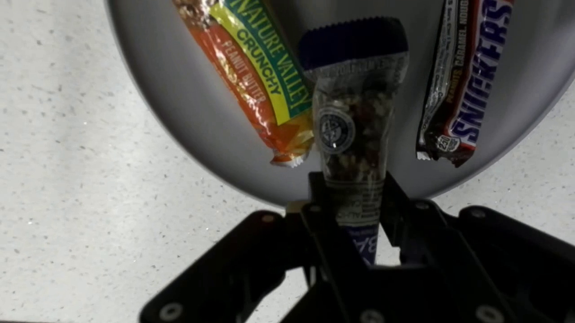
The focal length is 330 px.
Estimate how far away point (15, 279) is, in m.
0.25
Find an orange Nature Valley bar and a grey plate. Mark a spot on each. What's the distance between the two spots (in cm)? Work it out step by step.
Orange Nature Valley bar: pixel (256, 80), depth ~ 17.0 cm
Grey plate: pixel (215, 143), depth ~ 20.1 cm
Difference in the image plane ~ 4.2 cm
Depth difference = 20.1 - 17.0 = 3.1 cm
Straight-line distance = sqrt(difference in the image plane**2 + depth difference**2) = sqrt(4.2**2 + 3.1**2) = 5.2 cm
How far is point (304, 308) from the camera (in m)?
0.08
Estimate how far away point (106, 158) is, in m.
0.21
